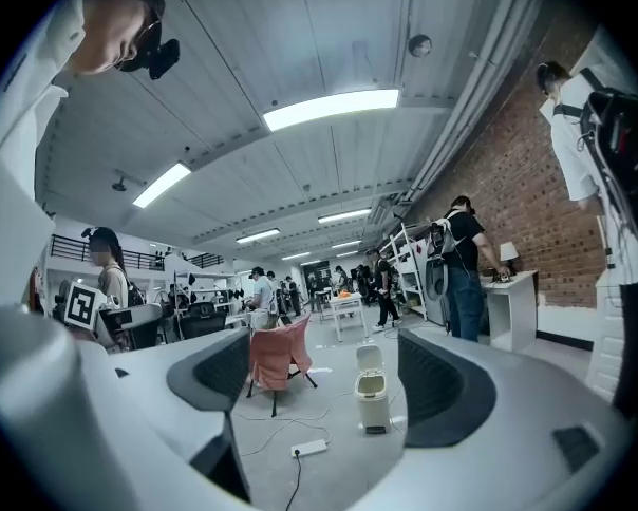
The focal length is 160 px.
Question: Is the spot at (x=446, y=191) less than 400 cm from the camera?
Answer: Yes

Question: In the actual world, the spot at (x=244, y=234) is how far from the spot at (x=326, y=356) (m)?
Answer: 3.640

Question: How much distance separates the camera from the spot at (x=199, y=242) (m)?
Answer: 3.836

